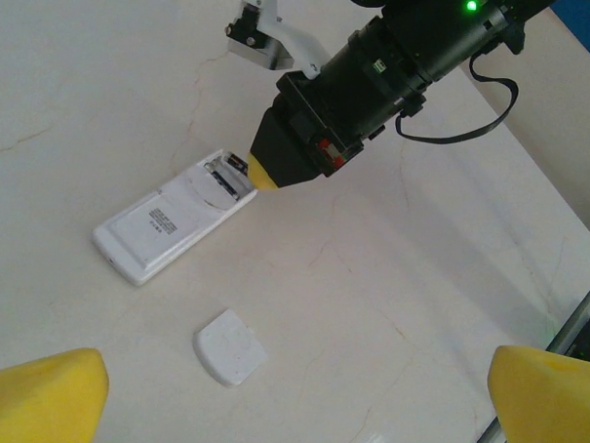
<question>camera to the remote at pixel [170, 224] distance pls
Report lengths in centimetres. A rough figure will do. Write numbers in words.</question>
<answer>thirty centimetres</answer>
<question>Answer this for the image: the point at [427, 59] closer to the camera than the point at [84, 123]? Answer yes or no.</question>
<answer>yes</answer>
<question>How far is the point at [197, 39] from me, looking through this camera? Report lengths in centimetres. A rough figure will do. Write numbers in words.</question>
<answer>forty-three centimetres</answer>
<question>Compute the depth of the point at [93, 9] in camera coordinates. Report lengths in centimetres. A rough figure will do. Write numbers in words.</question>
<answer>thirty-nine centimetres</answer>
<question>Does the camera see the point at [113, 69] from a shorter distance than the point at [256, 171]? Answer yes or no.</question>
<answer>no</answer>
